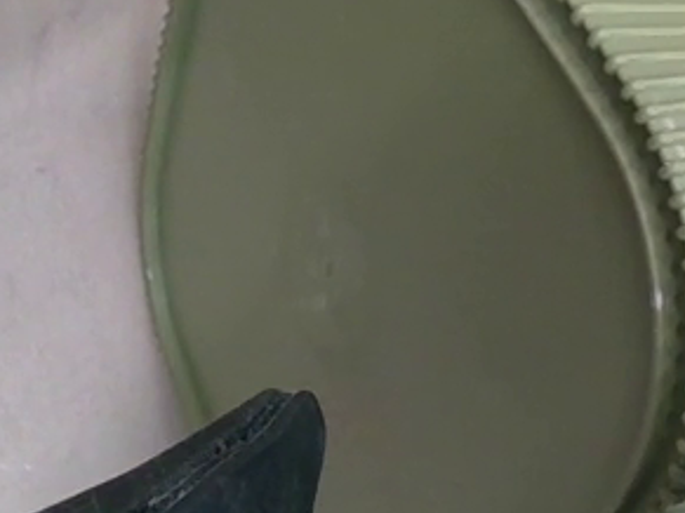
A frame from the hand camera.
[request] Distance of pixel (121, 55) from the lens (m)?
[reply] 0.338
[request] Tell me how far into the scene pixel (552, 401) sits, measured from the camera. Measure in m.
[reply] 0.165
[request] Please report the distance between the lens and pixel (43, 391). Measure in m.
[reply] 0.322
